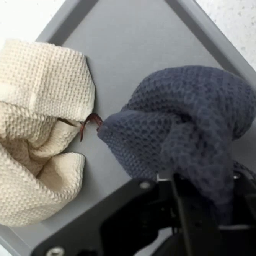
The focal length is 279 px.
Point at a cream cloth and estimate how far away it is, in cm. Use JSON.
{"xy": [10, 165], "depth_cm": 26.1}
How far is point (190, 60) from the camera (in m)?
0.289
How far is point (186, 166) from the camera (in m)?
0.123
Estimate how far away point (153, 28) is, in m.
0.286
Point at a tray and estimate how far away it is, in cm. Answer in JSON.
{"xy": [140, 38], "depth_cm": 29.1}
